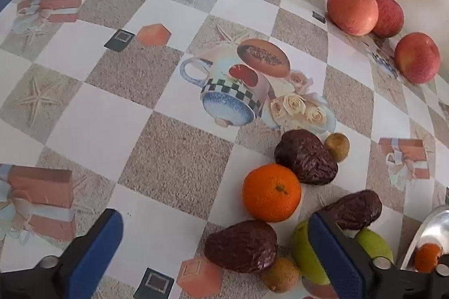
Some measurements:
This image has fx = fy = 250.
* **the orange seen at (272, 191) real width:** 3.8 cm.
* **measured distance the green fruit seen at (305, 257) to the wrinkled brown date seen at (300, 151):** 7.1 cm.
